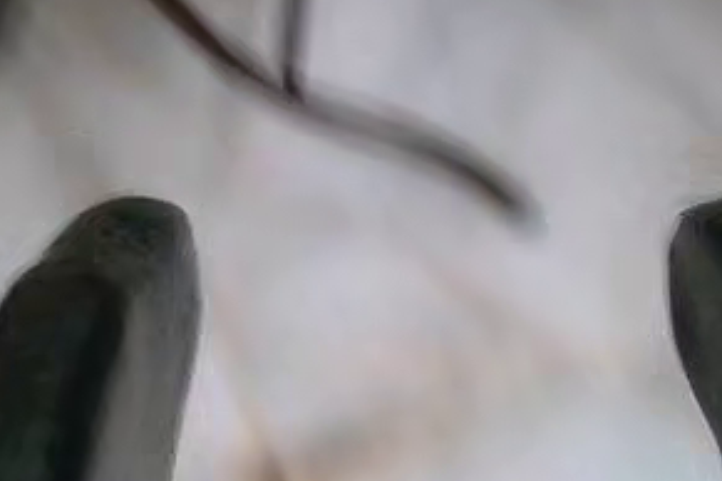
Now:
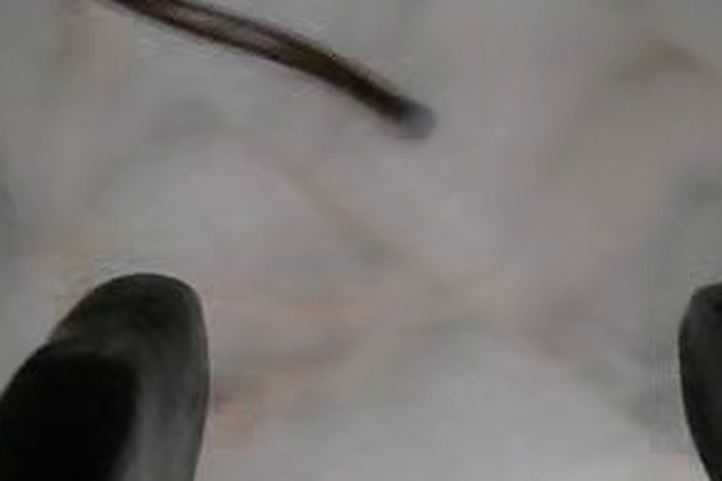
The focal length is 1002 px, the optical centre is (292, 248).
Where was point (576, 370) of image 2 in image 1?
[680, 411]
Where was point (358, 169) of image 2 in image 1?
[471, 247]
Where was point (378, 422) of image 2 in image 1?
[502, 458]
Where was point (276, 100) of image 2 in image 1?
[398, 194]
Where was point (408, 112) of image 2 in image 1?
[519, 203]
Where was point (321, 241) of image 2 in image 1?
[442, 305]
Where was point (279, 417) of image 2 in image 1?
[412, 455]
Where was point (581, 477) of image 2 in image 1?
out of view
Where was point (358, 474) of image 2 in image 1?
out of view
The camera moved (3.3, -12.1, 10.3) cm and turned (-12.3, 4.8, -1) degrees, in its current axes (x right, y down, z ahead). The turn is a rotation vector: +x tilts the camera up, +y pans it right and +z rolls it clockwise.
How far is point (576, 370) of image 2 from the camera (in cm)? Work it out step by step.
Same point in image 1: (680, 411)
Lens distortion: small
Corrected for the turn = (680, 411) rotated by (12.3, -4.8, 1) degrees = (581, 199)
Shift in y = 199 - 370 = -171 px
Pixels from centre = 199 - 248 = -49 px
Depth = (focal length · move down - pixels from centre · move ahead) / shift = (1002 · (-12.1) - (-49) · 10.3) / (-171) = (-12124.2 - (-504.7)) / (-171) = -11619.5 / (-171) = 68.0 cm
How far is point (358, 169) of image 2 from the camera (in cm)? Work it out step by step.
Same point in image 1: (471, 247)
Lens distortion: small
Corrected for the turn = (471, 247) rotated by (12.3, -4.8, 1) degrees = (390, 32)
Shift in y = 32 - 169 = -137 px
Pixels from centre = 32 - 248 = -216 px
Depth = (focal length · move down - pixels from centre · move ahead) / shift = (1002 · (-12.1) - (-216) · 10.3) / (-137) = (-12124.2 - (-2224.8)) / (-137) = -9899.4 / (-137) = 72.3 cm
